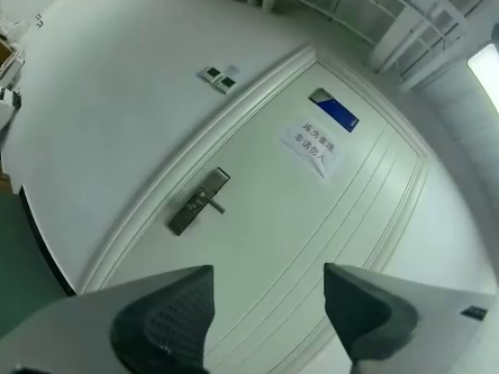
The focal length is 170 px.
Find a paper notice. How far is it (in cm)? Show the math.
Pixel: (311, 148)
Edge pixels: (292, 127), (336, 167)
Size in the image = √((336 − 292)² + (167 − 127)²) = 59 px
Real size ≈ 28.4 cm
Distance from the camera = focal length × real size ÷ size in the image = 170 × 28.4 ÷ 59 = 81.8 cm
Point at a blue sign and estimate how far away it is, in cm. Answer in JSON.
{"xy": [334, 110], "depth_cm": 82.1}
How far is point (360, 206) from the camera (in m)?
0.756
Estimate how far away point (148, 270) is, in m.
0.598
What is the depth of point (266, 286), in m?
0.649
